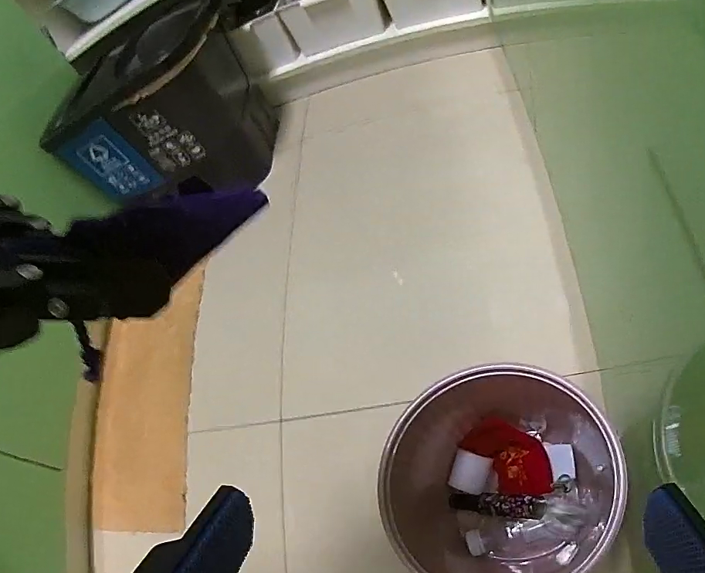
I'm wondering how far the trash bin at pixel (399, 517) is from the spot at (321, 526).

25.4 cm

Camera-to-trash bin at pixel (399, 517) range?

37.9 cm

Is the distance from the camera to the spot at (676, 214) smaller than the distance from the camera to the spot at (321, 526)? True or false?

true

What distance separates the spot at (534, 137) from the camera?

76.4 cm

